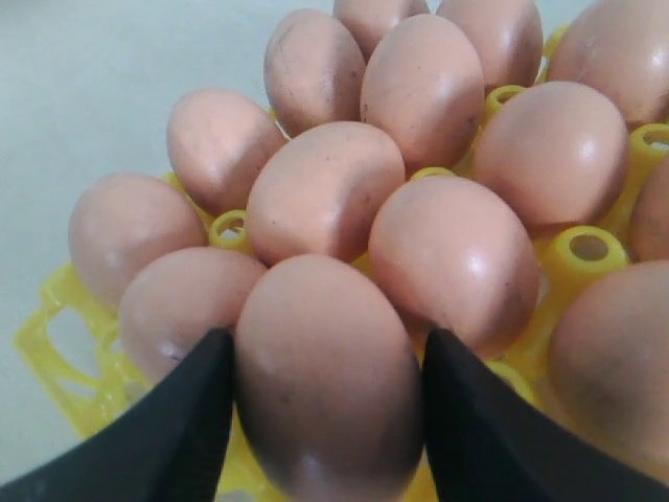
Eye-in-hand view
What's the distance to the point at (x=92, y=51) from the camera position?
Answer: Depth: 0.400 metres.
Depth-wise, the point at (x=48, y=273) or the point at (x=148, y=26): which comes first?
Answer: Going with the point at (x=48, y=273).
Estimate the distance from the camera to the point at (x=623, y=28).
Answer: Somewhere near 0.161 metres.
Which one is closer up, the point at (x=329, y=243) or the point at (x=70, y=388)?
Answer: That's the point at (x=329, y=243).
Could you work out the distance between the point at (x=148, y=26) and the point at (x=623, y=28)?
Answer: It comes to 0.351 metres.
Can you tell how far the point at (x=45, y=53) is from the camera?
Answer: About 0.419 metres from the camera.
The point at (x=329, y=243) and the point at (x=92, y=51): distance?
Answer: About 0.343 metres.
